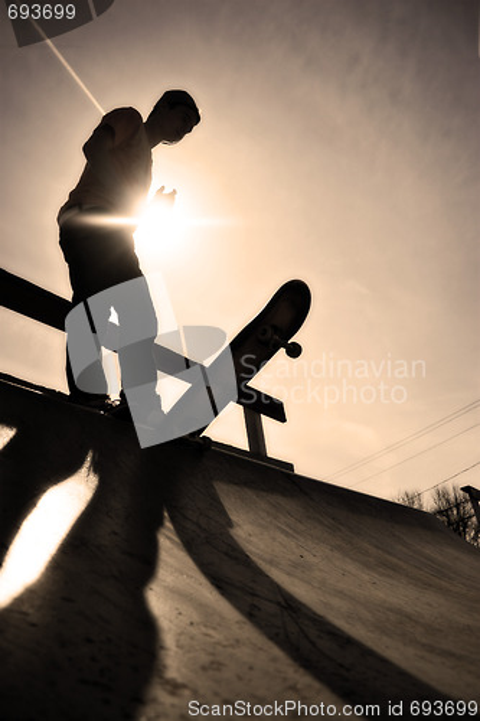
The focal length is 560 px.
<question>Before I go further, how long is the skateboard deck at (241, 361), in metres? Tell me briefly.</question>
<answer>Taking its longest dimension, the skateboard deck at (241, 361) measures about 0.812 metres.</answer>
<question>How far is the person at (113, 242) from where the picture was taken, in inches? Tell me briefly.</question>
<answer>The person at (113, 242) appears at a camera distance of 89.3 inches.</answer>
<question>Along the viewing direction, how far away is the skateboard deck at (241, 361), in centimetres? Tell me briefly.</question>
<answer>The estimated depth of the skateboard deck at (241, 361) from the camera is 214.1 centimetres.</answer>
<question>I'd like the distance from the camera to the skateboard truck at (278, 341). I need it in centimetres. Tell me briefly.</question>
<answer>From the lens, the skateboard truck at (278, 341) is about 216.7 centimetres away.</answer>
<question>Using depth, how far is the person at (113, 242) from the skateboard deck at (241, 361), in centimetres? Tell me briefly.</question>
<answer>The person at (113, 242) and the skateboard deck at (241, 361) sit about 71.4 centimetres from each other.</answer>
